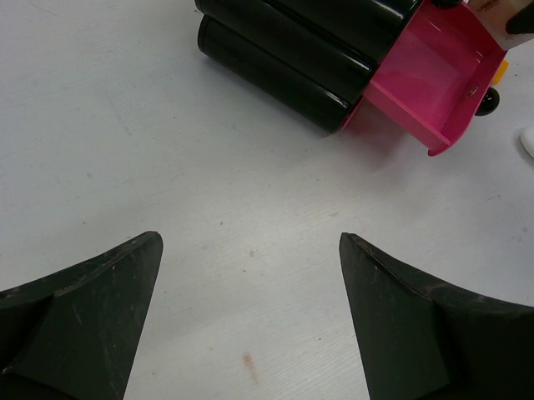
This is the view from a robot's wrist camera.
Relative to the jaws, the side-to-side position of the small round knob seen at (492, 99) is 24 cm to the right.
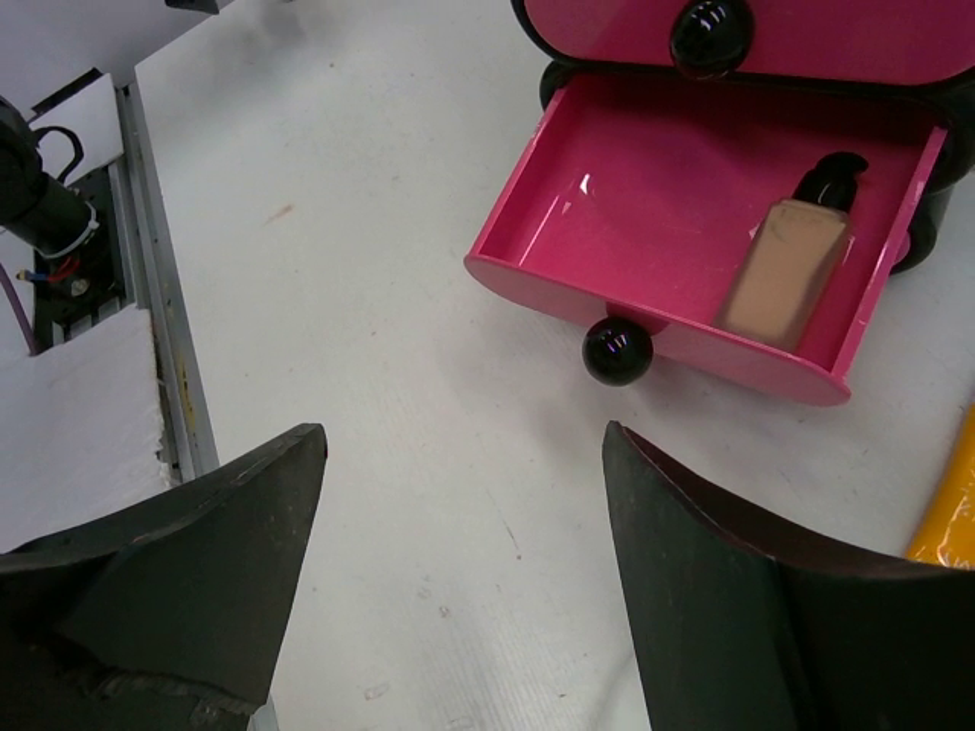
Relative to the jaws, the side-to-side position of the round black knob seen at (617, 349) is 6 cm to the right.
